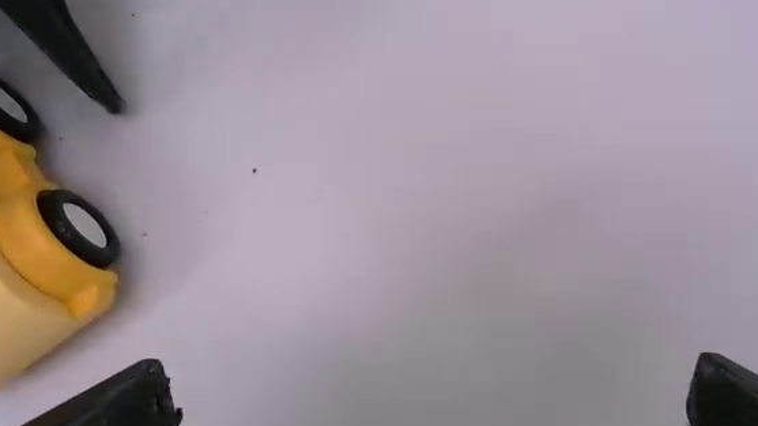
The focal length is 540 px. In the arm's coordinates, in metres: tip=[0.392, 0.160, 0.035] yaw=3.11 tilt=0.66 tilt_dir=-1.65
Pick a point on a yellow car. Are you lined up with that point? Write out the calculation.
Yellow car: pixel (55, 247)
Going straight down, the gripper lands at: (423, 352)
Offset right in the image ≈ -0.100 m
Offset up in the image ≈ 0.030 m
Image right, in the arm's axes = (cos(yaw), sin(yaw)) = (cos(3.11), sin(3.11)) = (-1.000, 0.032)
Image up, in the arm's axes = (-sin(yaw), cos(yaw)) = (-0.032, -1.000)
Move = offset right · image right + offset up · image up = -0.100 · (-1.000, 0.032) + 0.030 · (-0.032, -1.000) = (0.099, -0.033) m
Goal = tip + move = (0.392, 0.160) + (0.099, -0.033) = (0.491, 0.127) m
Distance to move = √(0.099² + (-0.033)²) = 0.104 m
Lined up (within 0.02 m)? 0.104 ≥ 0.02, so no
